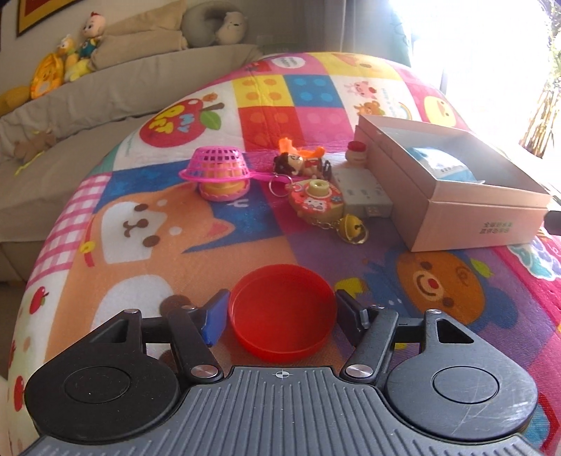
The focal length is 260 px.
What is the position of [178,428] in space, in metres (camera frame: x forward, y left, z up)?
(0.039, 0.021, -0.040)

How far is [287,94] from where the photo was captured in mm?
427

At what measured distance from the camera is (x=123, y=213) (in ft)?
0.80

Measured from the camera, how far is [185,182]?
297mm

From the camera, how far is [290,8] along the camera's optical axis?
97.0 centimetres

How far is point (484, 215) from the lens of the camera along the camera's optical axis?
0.18 metres

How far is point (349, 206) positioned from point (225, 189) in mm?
122

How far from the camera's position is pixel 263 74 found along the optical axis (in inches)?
17.48

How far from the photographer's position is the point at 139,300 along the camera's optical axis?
16.2 cm

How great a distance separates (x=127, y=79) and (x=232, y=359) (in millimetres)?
1230

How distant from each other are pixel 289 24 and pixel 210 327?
1436mm

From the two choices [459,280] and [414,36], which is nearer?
[459,280]

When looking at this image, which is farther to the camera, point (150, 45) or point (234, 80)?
point (150, 45)

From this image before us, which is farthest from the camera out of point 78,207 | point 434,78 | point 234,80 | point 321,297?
point 434,78

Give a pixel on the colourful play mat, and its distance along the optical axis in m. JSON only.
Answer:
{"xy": [224, 246], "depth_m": 0.212}

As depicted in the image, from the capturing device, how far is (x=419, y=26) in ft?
6.67

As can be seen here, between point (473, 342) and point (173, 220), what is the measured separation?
0.25 metres

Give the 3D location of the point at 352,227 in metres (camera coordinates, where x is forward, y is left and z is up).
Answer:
(0.209, -0.058, 0.004)

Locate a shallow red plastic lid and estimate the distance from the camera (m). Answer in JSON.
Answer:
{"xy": [282, 312], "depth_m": 0.143}
